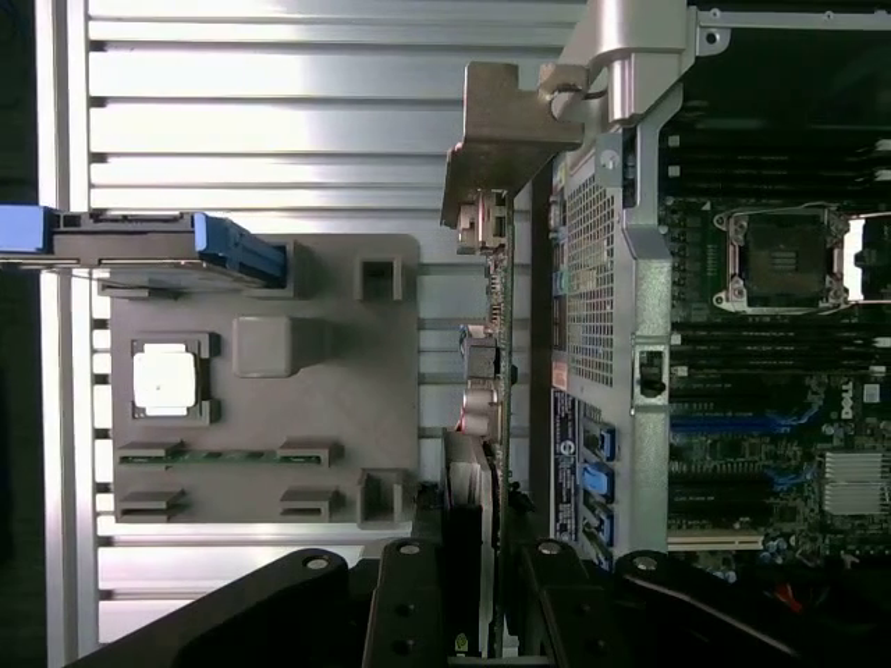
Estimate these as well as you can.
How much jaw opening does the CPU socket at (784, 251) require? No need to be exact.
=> Around 8 cm.
